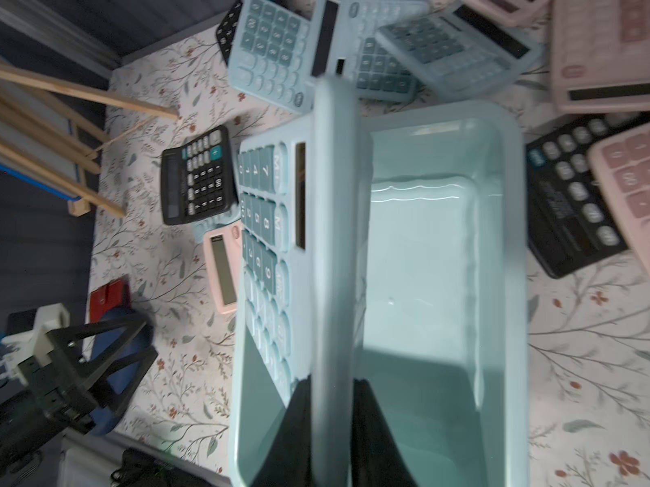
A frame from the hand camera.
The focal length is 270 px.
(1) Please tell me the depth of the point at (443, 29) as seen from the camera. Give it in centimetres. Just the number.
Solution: 29.2
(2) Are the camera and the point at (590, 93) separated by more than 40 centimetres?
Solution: no
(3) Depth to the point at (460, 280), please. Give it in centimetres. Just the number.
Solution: 30.4
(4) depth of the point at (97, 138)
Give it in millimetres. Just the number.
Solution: 594
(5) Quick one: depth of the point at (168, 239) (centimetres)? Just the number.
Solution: 51.7
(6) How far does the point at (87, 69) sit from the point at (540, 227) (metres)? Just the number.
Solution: 0.899
